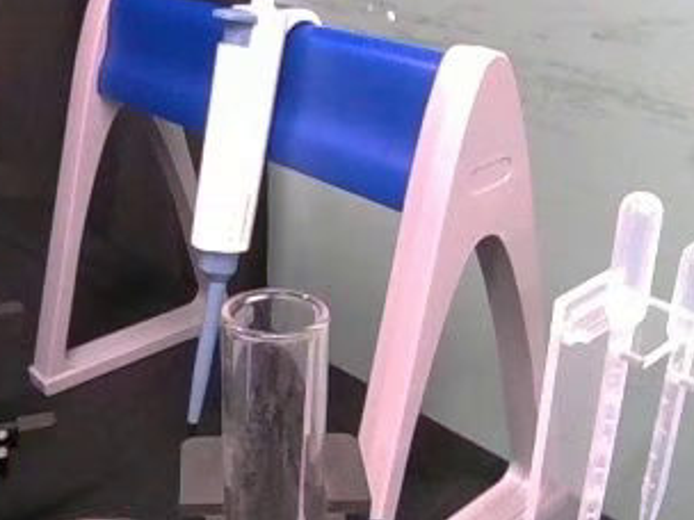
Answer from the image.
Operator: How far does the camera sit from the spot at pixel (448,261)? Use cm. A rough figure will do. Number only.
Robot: 38
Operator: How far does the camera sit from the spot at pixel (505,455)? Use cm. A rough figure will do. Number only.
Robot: 96
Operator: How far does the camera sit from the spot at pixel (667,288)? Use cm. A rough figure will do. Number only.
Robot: 79
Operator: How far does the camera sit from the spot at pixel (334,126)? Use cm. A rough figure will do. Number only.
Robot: 41
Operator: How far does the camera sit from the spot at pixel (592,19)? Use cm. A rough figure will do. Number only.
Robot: 74
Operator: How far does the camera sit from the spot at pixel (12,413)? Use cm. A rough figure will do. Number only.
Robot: 58
